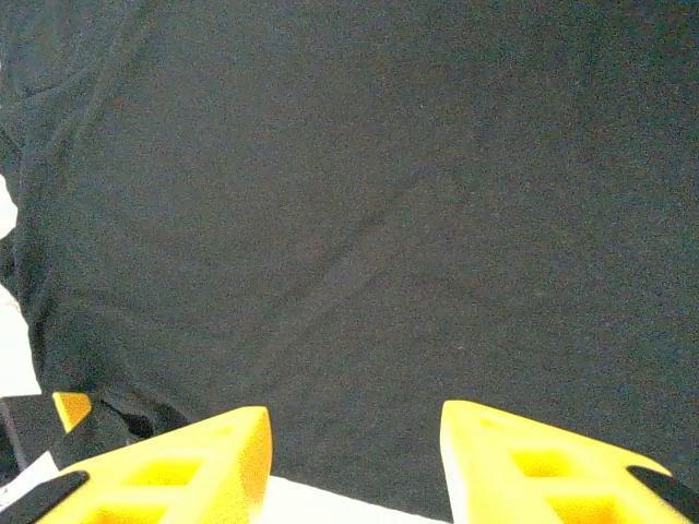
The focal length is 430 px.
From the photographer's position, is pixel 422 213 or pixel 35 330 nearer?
pixel 422 213

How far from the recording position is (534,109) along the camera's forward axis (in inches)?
7.58

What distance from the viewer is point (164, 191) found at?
0.339m

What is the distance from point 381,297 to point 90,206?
31.8 cm

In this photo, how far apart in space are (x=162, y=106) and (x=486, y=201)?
10.44 inches

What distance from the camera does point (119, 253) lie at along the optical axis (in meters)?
0.381

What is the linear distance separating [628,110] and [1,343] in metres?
0.672

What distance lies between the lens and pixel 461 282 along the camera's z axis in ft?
0.712

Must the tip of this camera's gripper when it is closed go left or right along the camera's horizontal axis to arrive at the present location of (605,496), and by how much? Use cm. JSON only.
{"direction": "right", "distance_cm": 3.4}

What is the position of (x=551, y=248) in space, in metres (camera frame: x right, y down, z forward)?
(0.091, -0.006, 0.194)

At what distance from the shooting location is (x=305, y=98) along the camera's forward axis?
260 millimetres

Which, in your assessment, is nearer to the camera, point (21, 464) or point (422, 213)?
point (422, 213)

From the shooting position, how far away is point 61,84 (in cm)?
41.1

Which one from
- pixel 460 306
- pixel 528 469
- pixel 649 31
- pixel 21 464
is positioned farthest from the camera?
pixel 21 464

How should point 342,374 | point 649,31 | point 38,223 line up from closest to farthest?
point 649,31, point 342,374, point 38,223

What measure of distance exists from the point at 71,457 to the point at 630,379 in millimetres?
475

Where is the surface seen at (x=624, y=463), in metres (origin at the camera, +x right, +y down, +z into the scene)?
(0.041, 0.030, 0.064)

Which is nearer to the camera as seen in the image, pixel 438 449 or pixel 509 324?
pixel 509 324

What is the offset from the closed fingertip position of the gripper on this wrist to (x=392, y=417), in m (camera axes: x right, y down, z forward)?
(0.023, 0.054, 0.152)

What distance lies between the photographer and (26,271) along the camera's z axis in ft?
1.588

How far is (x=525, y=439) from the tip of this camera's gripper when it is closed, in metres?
0.036

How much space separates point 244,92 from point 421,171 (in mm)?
142

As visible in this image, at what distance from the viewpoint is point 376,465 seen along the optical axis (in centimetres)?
25.3

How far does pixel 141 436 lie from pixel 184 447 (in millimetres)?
372

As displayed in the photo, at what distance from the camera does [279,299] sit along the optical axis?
0.283 meters

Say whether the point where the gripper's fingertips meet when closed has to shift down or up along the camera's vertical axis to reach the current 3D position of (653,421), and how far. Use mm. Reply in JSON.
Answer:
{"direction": "down", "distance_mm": 32}

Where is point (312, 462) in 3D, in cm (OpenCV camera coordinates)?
(-2.5, 13.2, 27.9)
